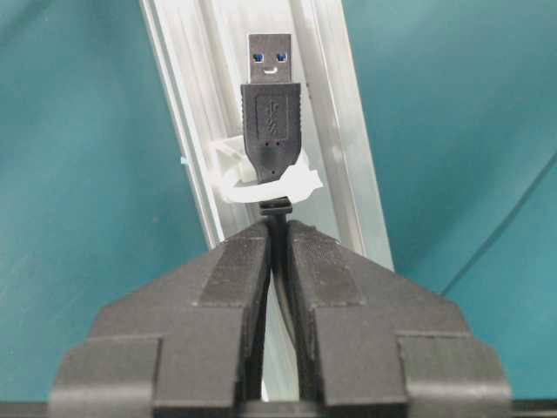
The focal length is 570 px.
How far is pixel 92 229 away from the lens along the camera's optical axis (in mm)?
200

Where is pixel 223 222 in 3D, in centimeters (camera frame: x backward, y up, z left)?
(-19.0, -0.2, 1.9)

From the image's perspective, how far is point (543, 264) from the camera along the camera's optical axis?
10.81 inches

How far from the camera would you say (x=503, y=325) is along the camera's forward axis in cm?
27.3

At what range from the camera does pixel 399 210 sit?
0.242 m

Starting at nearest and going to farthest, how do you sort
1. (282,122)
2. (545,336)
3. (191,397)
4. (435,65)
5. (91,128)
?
(191,397) → (282,122) → (91,128) → (435,65) → (545,336)

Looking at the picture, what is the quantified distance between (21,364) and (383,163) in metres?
0.158

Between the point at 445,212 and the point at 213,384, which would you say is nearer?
the point at 213,384

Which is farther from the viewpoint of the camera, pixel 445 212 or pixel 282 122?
pixel 445 212

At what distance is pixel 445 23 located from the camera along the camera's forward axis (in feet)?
0.768

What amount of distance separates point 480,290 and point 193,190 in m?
0.144

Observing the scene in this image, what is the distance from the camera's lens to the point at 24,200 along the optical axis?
0.191 meters

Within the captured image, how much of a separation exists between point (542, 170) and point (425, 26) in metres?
0.090

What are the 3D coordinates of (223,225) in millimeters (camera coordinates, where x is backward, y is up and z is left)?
(-190, -3, 19)

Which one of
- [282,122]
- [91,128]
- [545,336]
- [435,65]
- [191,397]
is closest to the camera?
[191,397]

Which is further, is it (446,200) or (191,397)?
(446,200)

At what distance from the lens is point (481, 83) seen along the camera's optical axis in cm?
24.5

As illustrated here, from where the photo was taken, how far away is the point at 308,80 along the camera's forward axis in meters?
0.192

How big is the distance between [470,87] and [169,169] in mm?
133

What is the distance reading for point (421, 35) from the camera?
232 millimetres

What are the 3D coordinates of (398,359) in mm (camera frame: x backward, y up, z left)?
(-75, -19, -16)

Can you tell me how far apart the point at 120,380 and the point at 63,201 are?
139 millimetres
